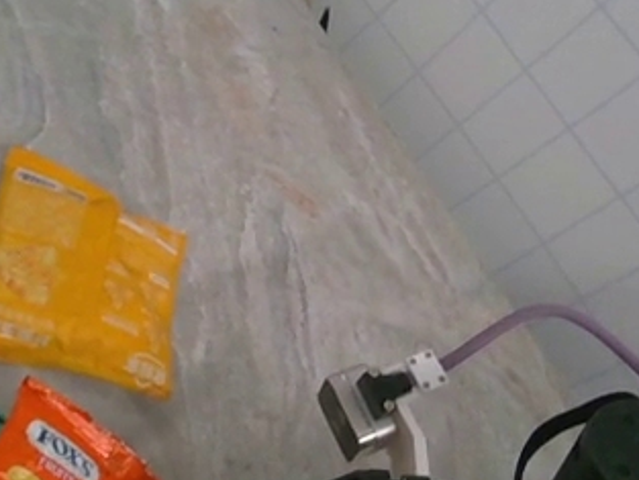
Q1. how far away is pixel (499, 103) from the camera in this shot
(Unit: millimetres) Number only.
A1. 810

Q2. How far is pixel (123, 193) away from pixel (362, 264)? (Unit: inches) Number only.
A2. 8.5

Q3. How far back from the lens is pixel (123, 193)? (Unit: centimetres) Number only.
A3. 54.9

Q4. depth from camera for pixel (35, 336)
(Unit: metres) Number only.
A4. 0.429

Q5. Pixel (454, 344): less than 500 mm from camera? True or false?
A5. False

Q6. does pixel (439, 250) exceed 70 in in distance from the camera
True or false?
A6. False

